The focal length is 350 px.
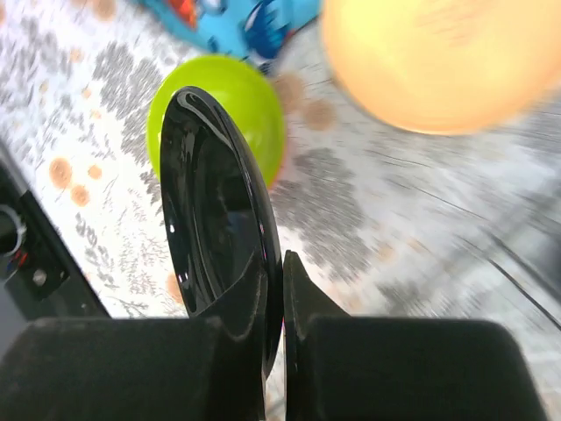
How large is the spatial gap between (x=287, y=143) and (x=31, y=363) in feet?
1.040

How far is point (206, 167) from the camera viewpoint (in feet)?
0.576

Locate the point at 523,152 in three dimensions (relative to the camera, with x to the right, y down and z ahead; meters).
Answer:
(0.198, -0.051, 0.277)

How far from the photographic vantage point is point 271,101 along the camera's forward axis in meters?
0.313

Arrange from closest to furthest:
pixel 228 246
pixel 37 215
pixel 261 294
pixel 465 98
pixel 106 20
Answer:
pixel 261 294
pixel 228 246
pixel 465 98
pixel 106 20
pixel 37 215

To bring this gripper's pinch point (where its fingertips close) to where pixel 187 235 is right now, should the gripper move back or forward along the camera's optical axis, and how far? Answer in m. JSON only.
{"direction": "forward", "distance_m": 0.054}

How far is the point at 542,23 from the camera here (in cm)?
25.9

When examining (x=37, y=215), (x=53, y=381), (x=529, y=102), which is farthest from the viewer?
(x=37, y=215)

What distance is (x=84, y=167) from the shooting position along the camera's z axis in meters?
0.417

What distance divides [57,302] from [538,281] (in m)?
0.545

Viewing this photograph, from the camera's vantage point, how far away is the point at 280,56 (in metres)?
0.329

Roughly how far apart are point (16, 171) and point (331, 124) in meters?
0.422

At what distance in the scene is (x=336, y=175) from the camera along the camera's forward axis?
0.325 meters

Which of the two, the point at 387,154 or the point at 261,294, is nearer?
the point at 261,294

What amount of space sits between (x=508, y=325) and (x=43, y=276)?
536 mm

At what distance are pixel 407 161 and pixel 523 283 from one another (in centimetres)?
14.1

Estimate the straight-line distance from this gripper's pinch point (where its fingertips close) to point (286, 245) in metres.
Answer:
0.199

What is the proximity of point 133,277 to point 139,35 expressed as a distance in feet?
0.903

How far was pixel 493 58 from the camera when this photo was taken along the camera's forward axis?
0.893 feet

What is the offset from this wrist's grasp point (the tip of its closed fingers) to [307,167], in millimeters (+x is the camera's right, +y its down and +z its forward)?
(27, -64, 184)

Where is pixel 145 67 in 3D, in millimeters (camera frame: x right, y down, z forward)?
(-148, -161, 376)

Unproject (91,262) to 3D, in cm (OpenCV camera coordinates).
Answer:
(-23.8, 6.1, 42.9)

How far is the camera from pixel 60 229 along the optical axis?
1.442 feet

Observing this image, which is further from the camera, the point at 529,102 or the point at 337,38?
the point at 337,38

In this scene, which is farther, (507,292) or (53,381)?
(507,292)

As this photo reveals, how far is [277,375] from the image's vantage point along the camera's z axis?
36.7 cm

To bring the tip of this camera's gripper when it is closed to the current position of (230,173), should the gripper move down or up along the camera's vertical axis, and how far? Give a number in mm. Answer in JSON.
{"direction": "up", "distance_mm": 39}
